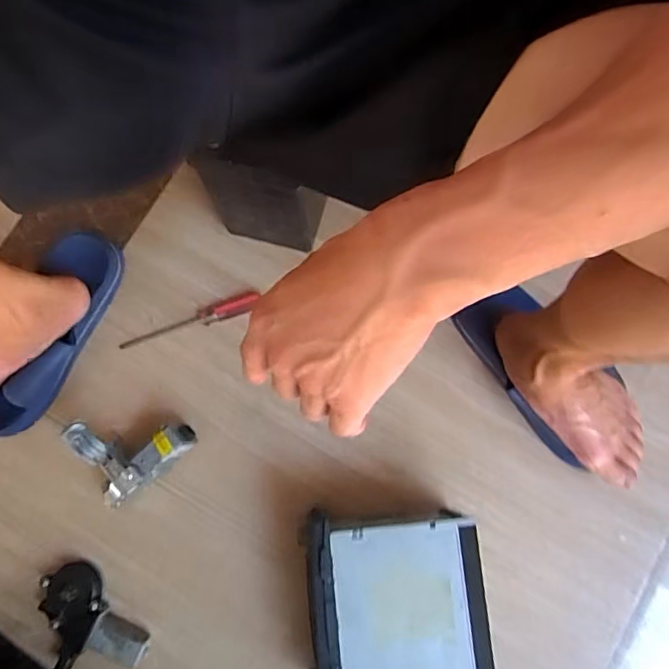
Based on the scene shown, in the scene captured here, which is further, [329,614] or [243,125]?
[329,614]

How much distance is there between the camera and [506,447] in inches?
25.89

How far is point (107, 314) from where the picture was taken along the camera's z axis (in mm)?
715

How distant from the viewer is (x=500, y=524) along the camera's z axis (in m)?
0.637

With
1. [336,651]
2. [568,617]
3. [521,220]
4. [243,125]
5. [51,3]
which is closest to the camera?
[521,220]

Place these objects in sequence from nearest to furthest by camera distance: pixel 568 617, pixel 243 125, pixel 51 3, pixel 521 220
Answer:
pixel 521 220 < pixel 51 3 < pixel 243 125 < pixel 568 617

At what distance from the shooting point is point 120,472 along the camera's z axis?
0.603m

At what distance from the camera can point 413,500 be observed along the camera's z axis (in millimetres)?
661

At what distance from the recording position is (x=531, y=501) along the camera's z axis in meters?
0.642

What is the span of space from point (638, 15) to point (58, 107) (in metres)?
0.366

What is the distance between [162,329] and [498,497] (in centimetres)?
48.7

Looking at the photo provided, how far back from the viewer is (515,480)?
0.648m

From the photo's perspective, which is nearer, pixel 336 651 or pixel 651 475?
pixel 336 651

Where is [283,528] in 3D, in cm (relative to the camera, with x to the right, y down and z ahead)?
(-6.3, 24.2, 64.9)

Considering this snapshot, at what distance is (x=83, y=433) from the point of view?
0.605 meters

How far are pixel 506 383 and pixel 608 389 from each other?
0.116 m

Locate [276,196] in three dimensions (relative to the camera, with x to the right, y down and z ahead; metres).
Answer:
(-0.065, -0.153, 0.604)

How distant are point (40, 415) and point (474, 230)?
644mm

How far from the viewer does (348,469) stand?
2.236 ft

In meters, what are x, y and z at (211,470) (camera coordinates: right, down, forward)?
(-0.159, 0.176, 0.674)

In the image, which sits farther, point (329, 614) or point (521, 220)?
point (329, 614)

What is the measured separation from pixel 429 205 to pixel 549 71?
0.421ft

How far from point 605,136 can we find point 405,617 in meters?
0.487
